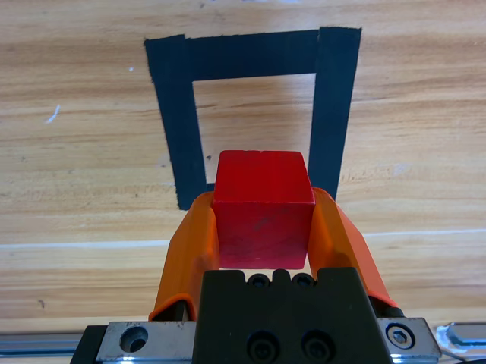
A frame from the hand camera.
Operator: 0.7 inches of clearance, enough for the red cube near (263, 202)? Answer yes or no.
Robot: No.
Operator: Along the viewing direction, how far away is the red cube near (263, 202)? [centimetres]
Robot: 11.4 centimetres.
